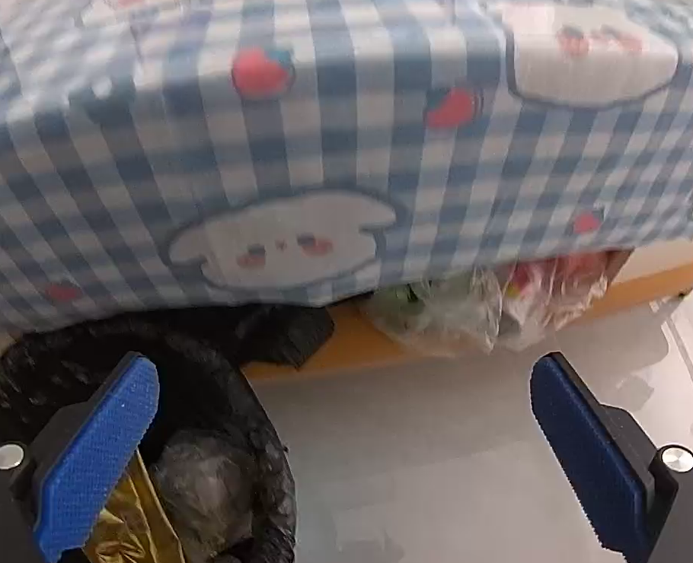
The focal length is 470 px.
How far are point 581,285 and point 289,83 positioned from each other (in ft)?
1.18

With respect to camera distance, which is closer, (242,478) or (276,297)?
(276,297)

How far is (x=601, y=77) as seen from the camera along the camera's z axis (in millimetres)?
177

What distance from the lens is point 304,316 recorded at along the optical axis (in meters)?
0.41

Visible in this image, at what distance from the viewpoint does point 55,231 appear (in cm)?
20.5

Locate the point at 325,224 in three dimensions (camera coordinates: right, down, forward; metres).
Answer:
(-0.010, -0.028, 0.234)

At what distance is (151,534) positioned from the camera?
1.160 ft

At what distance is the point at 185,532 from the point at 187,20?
1.361 ft

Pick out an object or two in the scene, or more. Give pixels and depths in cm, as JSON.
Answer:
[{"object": "gold wrapper", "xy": [132, 542], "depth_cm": 34.5}]

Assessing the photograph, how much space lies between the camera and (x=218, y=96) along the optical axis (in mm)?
163

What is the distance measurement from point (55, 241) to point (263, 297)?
0.13 m

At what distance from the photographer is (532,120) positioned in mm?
194

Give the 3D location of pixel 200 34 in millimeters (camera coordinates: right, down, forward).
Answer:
(-63, -104, 173)

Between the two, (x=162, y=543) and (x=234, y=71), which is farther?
(x=162, y=543)

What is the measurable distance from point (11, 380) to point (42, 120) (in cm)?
25.3

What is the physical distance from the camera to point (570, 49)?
0.551 ft

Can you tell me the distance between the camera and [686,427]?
53.1 cm

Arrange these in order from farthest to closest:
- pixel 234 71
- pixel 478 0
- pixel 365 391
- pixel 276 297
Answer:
1. pixel 365 391
2. pixel 276 297
3. pixel 478 0
4. pixel 234 71
